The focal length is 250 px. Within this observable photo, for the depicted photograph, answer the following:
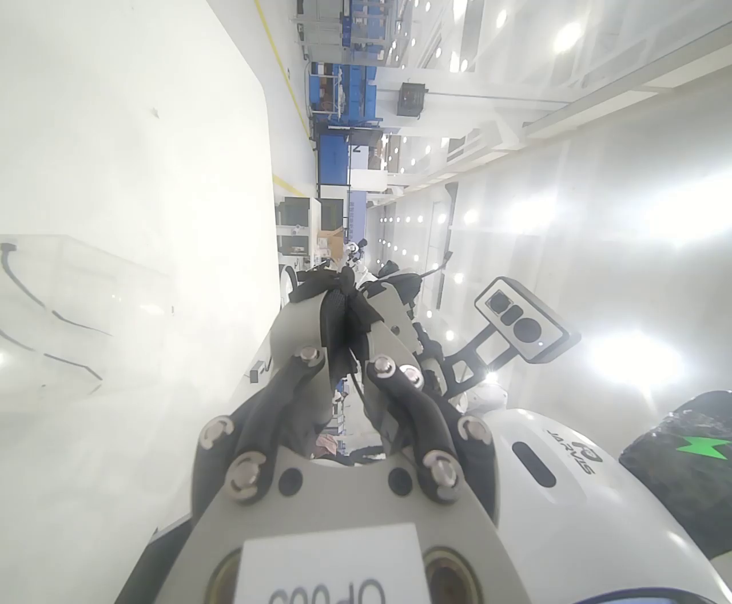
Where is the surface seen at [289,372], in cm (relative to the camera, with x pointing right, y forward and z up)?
(-2.3, 9.2, -2.6)

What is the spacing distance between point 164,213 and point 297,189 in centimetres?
429.9

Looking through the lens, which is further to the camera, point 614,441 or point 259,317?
point 614,441

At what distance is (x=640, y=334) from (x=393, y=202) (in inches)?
209.68

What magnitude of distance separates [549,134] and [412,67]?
259.8cm

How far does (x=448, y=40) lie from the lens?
4489 millimetres

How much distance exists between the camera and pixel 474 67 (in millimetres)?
4661

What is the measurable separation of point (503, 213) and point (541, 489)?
5.742 m

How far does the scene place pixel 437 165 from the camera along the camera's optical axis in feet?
20.233

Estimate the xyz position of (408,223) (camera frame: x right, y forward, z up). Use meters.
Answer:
(1.512, 6.804, 2.046)

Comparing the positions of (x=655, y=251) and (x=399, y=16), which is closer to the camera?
(x=655, y=251)

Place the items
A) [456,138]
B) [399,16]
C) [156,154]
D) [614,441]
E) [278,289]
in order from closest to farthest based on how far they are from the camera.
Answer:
1. [156,154]
2. [278,289]
3. [614,441]
4. [399,16]
5. [456,138]

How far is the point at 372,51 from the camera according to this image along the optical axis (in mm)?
4193

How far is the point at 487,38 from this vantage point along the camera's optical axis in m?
4.333

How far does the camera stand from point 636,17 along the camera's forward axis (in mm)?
3018

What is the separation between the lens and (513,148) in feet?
15.405

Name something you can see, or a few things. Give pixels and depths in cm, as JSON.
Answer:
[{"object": "worktop", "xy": [114, 143], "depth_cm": 22.1}]

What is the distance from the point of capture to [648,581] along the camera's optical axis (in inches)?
10.30
